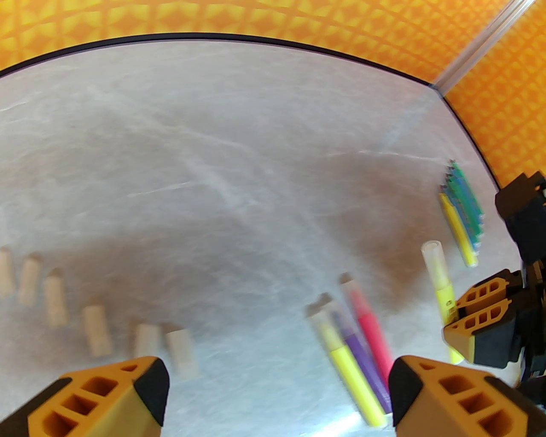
- In the photo, does the purple pen near <359, 348> appear to the left of the hand?
- No.
- The yellow pen near <463, 242> is to the right of the end effector, true?
- Yes.
- Distance from the jaw tips to the yellow pen near <463, 242> along the approach axis in cm?
- Approximately 22.8 cm.
- Distance from the jaw tips to the purple pen near <359, 348> along the approach axis in cm?
- Approximately 8.8 cm.
